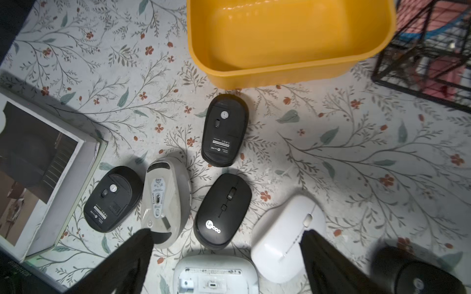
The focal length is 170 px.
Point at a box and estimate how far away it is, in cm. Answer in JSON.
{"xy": [288, 38], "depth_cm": 26.5}
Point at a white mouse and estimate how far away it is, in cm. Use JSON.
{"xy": [288, 239], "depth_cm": 20.2}
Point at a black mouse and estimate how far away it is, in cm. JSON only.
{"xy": [223, 211], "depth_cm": 21.7}
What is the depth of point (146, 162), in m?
0.267
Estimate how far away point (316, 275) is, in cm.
8.4
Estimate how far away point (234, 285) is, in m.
0.203
